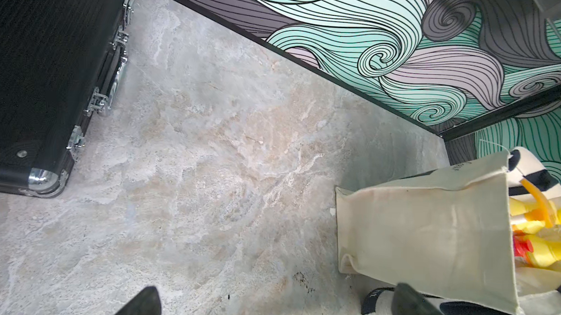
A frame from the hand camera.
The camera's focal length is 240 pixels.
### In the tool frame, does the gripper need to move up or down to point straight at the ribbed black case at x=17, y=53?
up

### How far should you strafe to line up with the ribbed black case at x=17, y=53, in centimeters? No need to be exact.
25 left

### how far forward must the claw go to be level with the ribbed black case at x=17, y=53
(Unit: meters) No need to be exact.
0.19

